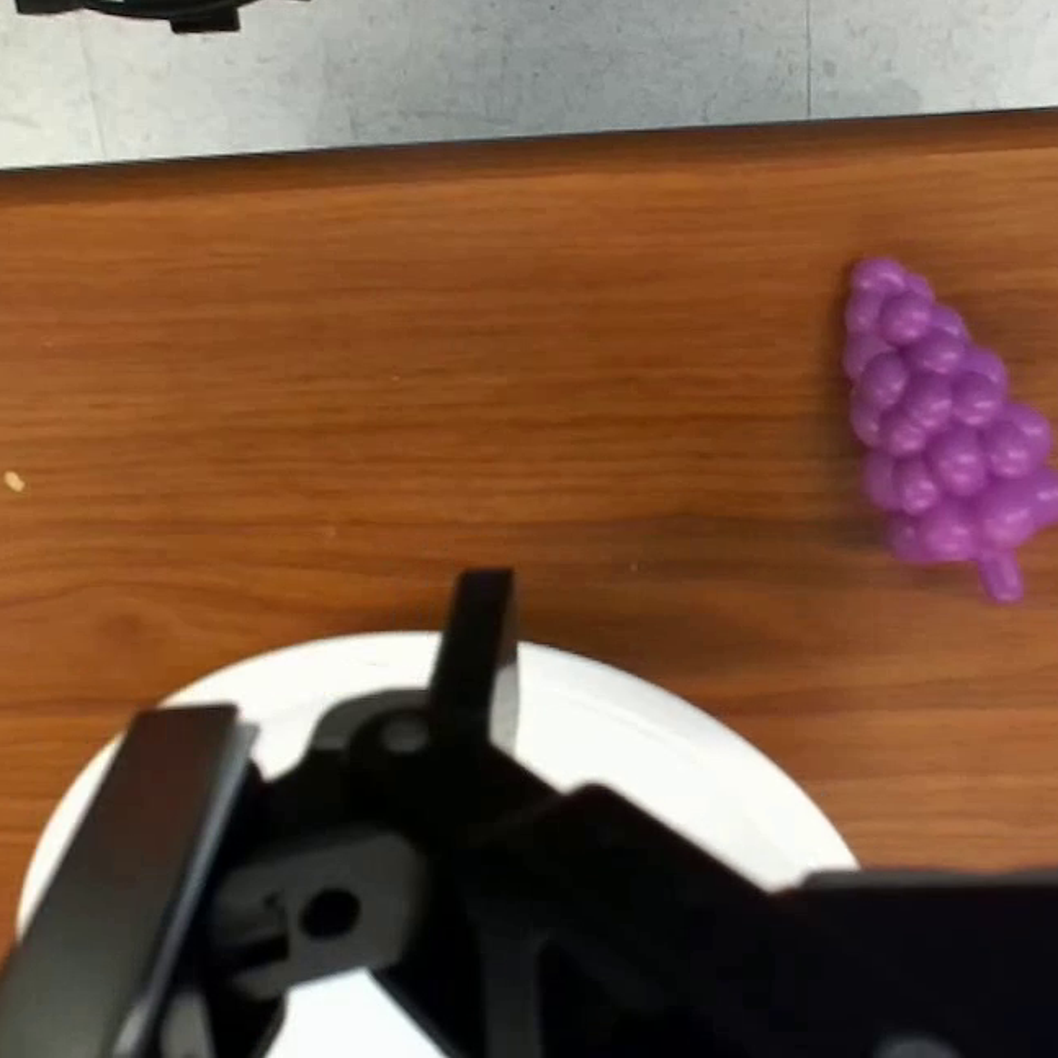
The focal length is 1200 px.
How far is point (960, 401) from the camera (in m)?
0.25
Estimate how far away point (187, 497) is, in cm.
31.0
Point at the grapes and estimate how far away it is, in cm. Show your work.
Pixel: (949, 429)
Opposite edges: (865, 261), (1021, 595)
Size in pixels = sqrt((1021 - 865)**2 + (595 - 261)**2) = 369 px
Real size ~ 8.2 cm
Depth = focal length * real size / size in pixels = 1200 * 8.2 / 369 = 26.7 cm
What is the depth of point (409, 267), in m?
0.29
